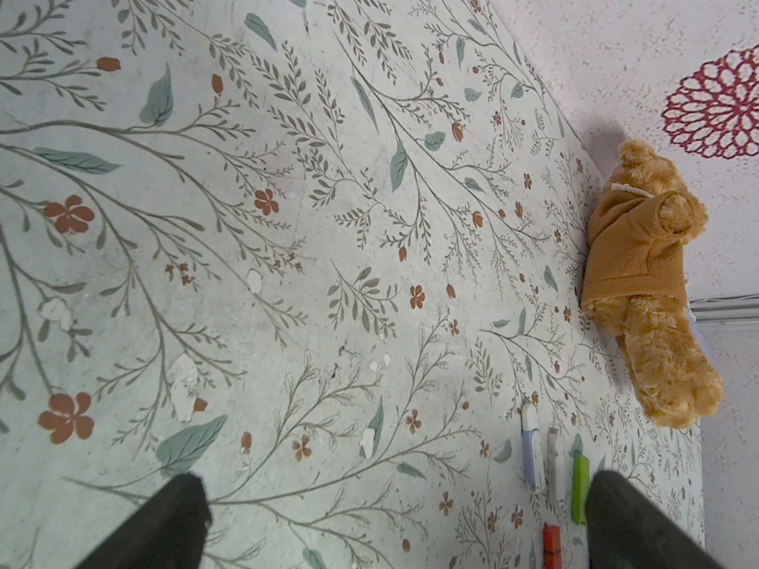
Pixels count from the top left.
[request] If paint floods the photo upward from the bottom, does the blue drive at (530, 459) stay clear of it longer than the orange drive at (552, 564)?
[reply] yes
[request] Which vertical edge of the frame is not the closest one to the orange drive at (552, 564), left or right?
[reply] left
